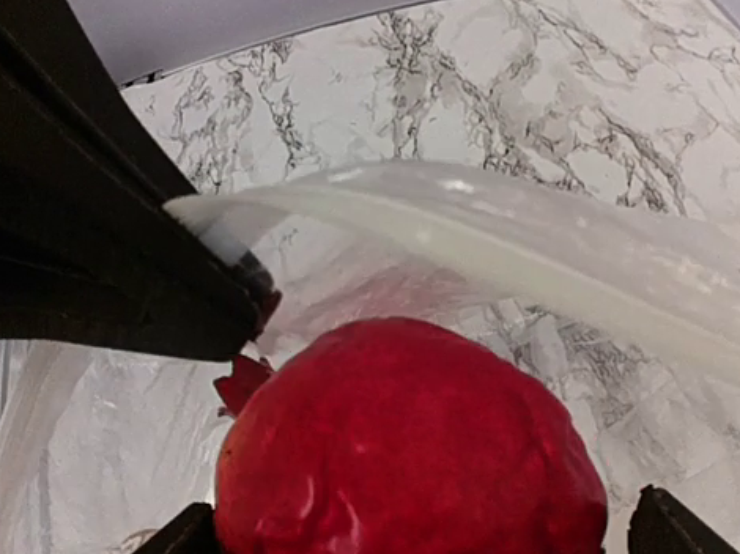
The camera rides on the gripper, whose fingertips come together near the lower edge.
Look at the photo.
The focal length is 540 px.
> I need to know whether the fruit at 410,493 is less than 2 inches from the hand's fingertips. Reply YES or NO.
YES
